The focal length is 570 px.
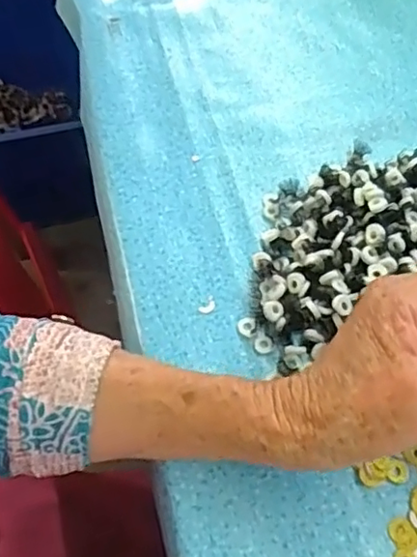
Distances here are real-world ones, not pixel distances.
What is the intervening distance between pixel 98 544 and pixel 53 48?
133.2cm

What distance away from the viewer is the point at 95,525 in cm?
44.8

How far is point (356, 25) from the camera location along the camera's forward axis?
0.498 metres

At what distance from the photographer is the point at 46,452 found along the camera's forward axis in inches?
12.16

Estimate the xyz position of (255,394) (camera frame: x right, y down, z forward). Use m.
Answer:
(0.023, 0.053, 0.279)

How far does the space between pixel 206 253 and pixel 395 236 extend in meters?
0.126

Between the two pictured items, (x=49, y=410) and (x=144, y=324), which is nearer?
(x=49, y=410)

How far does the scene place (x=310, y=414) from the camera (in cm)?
26.2

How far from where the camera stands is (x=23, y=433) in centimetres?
30.6

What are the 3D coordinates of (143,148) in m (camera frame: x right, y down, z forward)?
(-0.049, -0.100, 0.433)

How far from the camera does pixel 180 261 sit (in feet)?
1.268

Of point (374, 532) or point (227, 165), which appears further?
point (227, 165)

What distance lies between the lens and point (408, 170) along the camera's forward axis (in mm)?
397

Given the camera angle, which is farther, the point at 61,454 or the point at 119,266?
the point at 119,266

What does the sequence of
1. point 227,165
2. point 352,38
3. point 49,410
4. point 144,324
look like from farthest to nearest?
point 352,38
point 227,165
point 144,324
point 49,410

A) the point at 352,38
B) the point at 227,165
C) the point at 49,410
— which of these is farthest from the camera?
the point at 352,38

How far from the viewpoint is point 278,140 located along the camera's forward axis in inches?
17.16

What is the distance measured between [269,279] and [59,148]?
783 mm

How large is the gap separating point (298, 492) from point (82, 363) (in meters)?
0.132

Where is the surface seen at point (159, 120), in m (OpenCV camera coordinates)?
(-0.038, -0.126, 0.449)

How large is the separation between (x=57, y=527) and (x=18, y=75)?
1410 mm

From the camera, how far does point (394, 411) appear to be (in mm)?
237

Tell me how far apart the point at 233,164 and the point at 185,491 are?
0.225 meters
